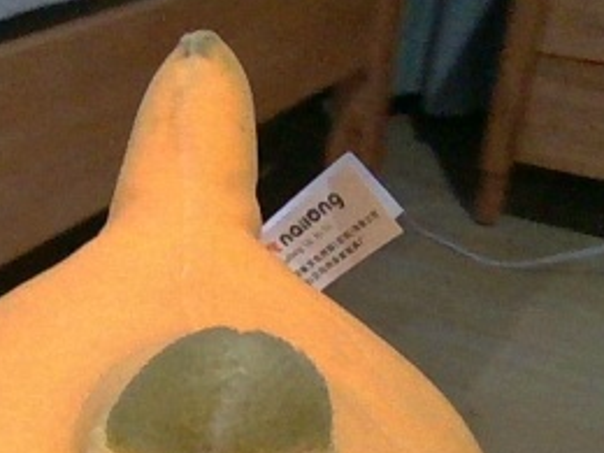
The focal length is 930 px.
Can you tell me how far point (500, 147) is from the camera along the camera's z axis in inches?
60.32

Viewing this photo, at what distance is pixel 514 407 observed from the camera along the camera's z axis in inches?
41.36

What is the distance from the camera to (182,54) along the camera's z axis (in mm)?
229

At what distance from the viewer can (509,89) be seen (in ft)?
4.944

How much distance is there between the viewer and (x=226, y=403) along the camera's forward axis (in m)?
0.073

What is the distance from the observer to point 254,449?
0.237 feet

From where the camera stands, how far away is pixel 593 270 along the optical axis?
138.0 cm

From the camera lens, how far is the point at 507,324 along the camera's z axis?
4.009 feet

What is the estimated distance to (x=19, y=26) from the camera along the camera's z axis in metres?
0.750
